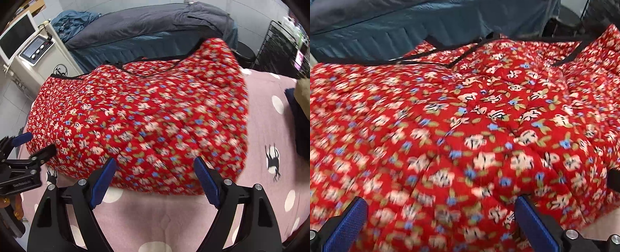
the point at [468, 24] camera depth (centimetres) ... 79.8
sensor-to-point at [345, 13] distance (centimetres) ... 66.4
the point at [548, 227] vs the point at [459, 2] closest ... point at [548, 227]
